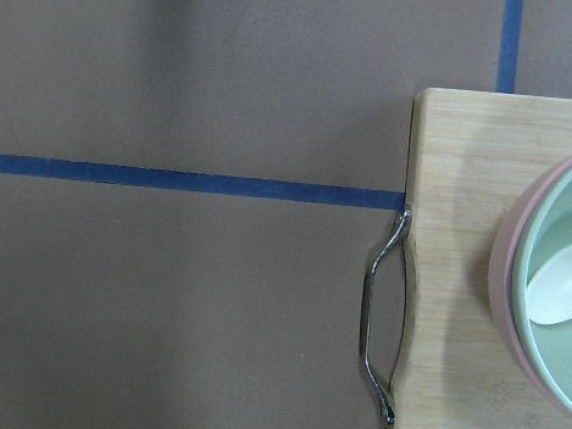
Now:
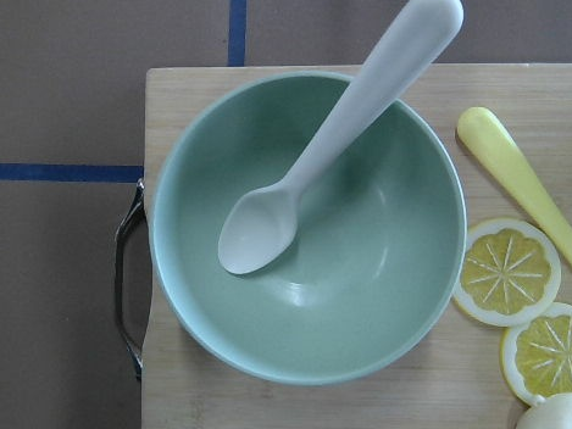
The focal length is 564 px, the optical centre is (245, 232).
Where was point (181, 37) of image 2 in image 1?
[449, 53]
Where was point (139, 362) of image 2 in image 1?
[392, 407]
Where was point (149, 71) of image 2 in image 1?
[427, 90]
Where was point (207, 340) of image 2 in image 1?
out of view
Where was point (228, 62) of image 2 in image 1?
[498, 85]
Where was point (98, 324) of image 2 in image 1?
[337, 363]
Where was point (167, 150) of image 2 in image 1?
[441, 179]
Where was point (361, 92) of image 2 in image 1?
out of view
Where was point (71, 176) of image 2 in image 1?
[317, 197]
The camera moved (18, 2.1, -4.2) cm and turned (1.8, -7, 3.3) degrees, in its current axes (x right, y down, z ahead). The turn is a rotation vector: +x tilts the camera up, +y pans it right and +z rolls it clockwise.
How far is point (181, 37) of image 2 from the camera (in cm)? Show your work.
Same point in image 1: (449, 53)
Lens distortion: small
With the camera's turn undone = (449, 53) rotated by (-1.8, 7, -3.3) degrees = (517, 50)
Shift in x = 517 - 181 = 336 px
Pixels from centre = 517 - 245 = 272 px
Depth = (focal length · move right - pixels from centre · move ahead) / shift = (564 · 18 - 272 · (-4.2)) / 336 = (10152 - (-1142.4)) / 336 = 11294.4 / 336 = 33.6 cm
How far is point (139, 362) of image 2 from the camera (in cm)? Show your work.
Same point in image 1: (392, 407)
Lens distortion: small
With the camera's turn undone = (392, 407) rotated by (-1.8, 7, -3.3) degrees = (481, 423)
Shift in x = 481 - 139 = 342 px
Pixels from centre = 481 - 245 = 236 px
Depth = (focal length · move right - pixels from centre · move ahead) / shift = (564 · 18 - 236 · (-4.2)) / 342 = (10152 - (-991.2)) / 342 = 11143.2 / 342 = 32.6 cm
